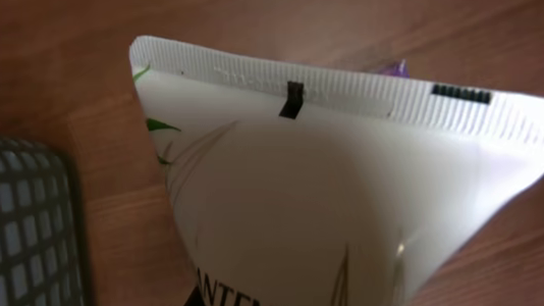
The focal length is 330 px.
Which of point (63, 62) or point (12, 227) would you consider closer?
point (12, 227)

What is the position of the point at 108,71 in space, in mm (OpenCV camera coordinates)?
(-206, -102, 407)

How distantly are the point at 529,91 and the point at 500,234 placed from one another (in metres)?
0.181

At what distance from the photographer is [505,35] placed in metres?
0.408

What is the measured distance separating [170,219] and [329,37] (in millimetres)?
302

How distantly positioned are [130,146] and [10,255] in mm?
177

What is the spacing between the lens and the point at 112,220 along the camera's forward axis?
0.417 meters

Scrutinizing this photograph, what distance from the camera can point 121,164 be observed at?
413mm

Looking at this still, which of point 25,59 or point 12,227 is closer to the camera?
point 12,227

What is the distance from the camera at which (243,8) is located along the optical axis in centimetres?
40.4

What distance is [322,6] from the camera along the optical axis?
1.327 feet

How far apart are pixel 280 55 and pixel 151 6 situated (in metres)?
0.173

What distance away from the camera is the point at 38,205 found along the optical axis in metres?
0.310

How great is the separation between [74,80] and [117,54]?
0.209ft

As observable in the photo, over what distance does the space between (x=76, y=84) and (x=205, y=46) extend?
0.170 metres

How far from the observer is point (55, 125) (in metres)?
0.410

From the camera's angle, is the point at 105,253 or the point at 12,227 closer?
the point at 12,227

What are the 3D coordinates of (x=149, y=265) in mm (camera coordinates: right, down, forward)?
(-157, 143, 420)

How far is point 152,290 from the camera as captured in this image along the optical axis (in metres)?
0.422

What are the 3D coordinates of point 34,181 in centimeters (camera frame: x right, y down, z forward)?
(-22.9, 2.7, 31.0)

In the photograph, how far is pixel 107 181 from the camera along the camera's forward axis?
414 mm
